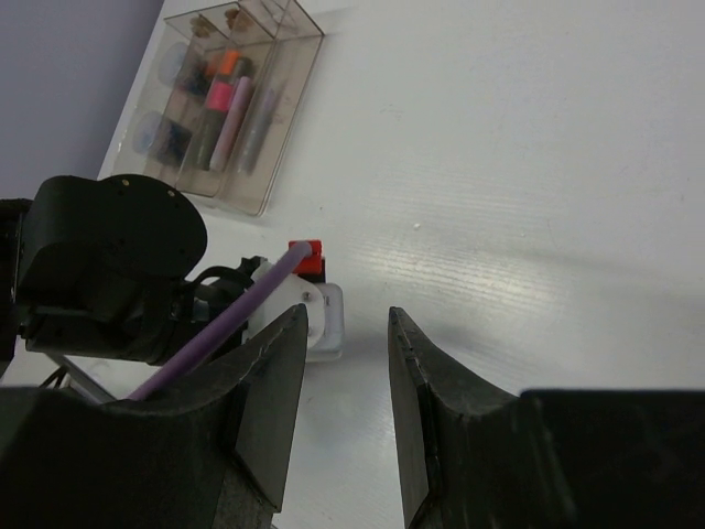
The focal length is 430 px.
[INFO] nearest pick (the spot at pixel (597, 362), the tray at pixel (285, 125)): the spot at pixel (597, 362)
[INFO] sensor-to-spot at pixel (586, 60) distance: 320 millimeters
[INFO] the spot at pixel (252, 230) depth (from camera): 474 millimeters
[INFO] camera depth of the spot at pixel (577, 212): 297 millimeters
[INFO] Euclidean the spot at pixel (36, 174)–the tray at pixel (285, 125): 469 millimeters
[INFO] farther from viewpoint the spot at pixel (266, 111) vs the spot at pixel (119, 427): the spot at pixel (266, 111)
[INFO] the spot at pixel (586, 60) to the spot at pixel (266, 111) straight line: 337 millimeters
